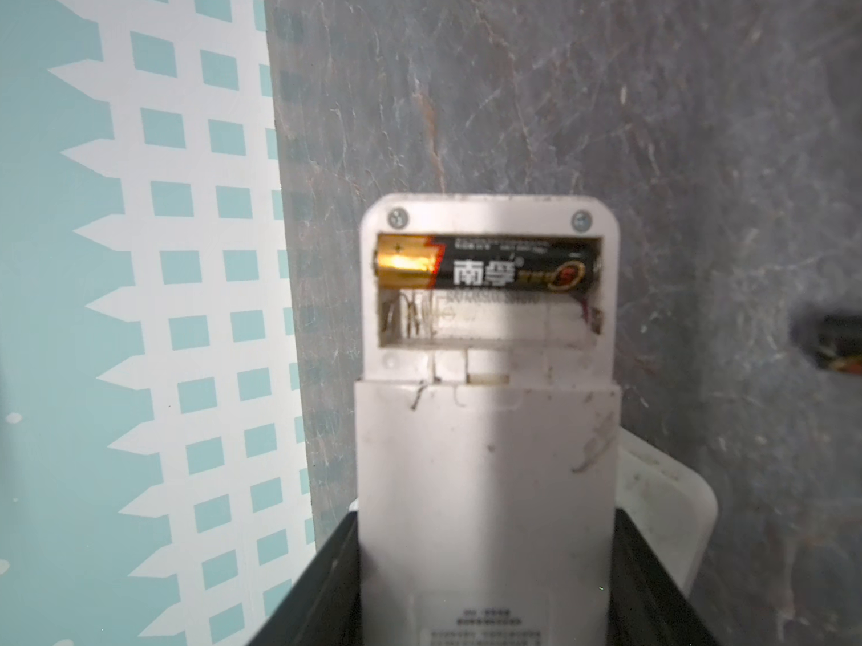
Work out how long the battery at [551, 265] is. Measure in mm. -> 44 millimetres or so.
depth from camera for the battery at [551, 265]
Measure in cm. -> Close to 7.5 centimetres.
